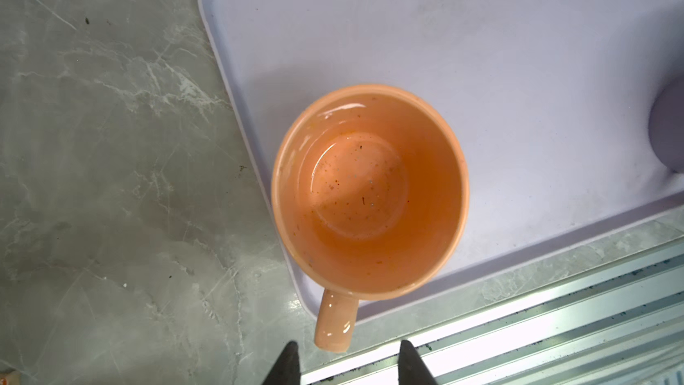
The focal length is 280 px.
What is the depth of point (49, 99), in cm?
20.7
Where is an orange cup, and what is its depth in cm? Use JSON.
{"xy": [371, 176], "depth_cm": 20.2}
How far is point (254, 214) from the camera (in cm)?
21.7
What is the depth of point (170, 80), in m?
0.208
